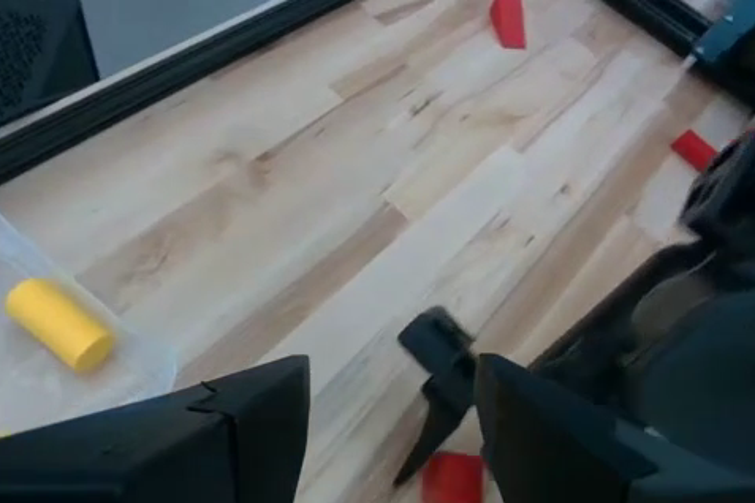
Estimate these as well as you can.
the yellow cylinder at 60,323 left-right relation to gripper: left
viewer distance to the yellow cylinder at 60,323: 30.9 cm
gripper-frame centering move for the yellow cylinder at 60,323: left by 18.3 cm, down by 6.9 cm
